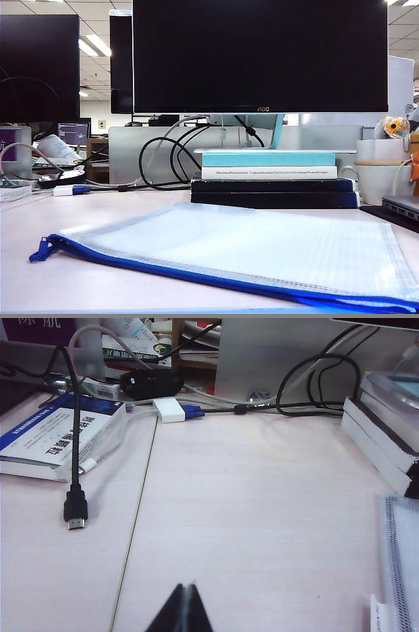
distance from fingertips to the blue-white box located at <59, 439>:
322 mm
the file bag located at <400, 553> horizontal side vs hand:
Right
